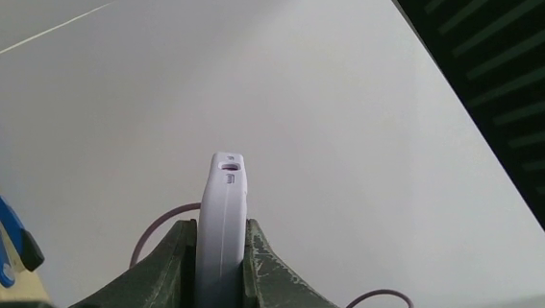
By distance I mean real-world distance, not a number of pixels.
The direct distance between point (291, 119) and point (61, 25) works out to 20.8 in.
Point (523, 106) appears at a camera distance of 97.2 in.
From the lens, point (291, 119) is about 34.3 in away.
